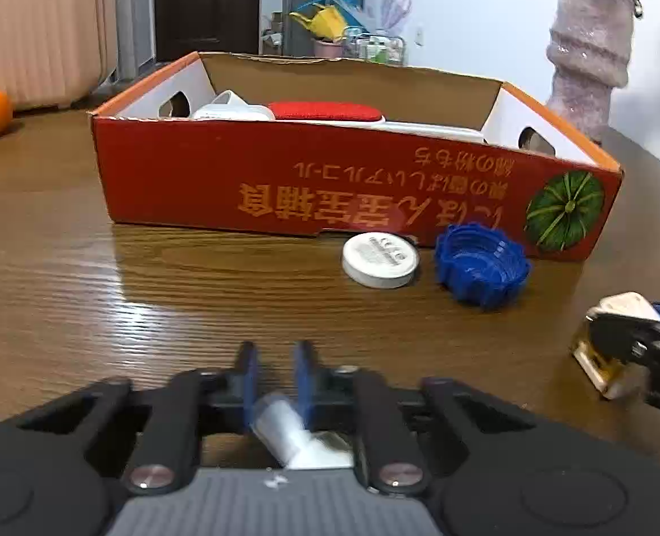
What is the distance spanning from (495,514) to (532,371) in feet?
0.509

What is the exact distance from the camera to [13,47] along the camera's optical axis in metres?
0.364

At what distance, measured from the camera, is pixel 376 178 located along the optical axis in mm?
228

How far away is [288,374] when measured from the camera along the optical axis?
17.5 cm

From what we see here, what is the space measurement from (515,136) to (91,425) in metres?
0.408

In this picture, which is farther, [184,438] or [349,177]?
[349,177]

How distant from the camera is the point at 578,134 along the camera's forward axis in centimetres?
27.4

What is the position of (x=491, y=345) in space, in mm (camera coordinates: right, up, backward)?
(81, -39, -199)

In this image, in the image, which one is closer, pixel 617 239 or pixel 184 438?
pixel 184 438

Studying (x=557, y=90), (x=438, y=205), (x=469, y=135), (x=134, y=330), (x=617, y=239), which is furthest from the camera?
(x=557, y=90)

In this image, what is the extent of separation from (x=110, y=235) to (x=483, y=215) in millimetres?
229

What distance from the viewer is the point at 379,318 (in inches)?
8.19

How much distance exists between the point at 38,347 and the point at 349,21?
8.547 feet

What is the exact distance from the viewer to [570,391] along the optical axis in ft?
0.583

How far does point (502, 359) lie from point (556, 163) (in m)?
0.118

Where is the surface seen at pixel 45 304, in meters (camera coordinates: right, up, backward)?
(-0.146, -0.021, -0.184)

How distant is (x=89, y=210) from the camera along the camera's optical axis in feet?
0.849

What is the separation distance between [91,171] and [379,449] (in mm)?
330

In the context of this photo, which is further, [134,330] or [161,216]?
[161,216]

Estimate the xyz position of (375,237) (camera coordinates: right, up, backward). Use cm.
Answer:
(2.7, 1.7, -24.5)

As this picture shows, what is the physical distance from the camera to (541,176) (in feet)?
0.736

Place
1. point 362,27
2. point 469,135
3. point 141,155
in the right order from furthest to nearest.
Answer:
point 362,27, point 469,135, point 141,155
